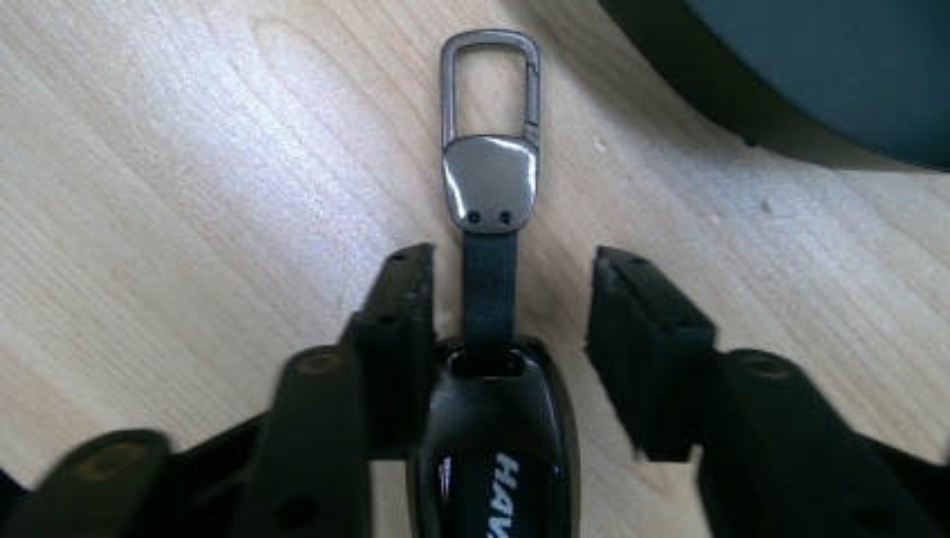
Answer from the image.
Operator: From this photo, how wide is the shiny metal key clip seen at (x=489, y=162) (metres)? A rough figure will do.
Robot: It measures about 0.02 m.
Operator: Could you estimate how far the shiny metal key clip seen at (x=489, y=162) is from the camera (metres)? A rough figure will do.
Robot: 0.10 m from the camera.
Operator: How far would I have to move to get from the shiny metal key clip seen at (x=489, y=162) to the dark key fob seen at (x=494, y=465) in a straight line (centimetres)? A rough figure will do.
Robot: I get 7 cm.
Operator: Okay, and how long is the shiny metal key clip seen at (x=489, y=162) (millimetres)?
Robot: Best guess, 43 mm.
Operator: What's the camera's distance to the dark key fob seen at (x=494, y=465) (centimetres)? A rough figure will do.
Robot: 11 cm, roughly.
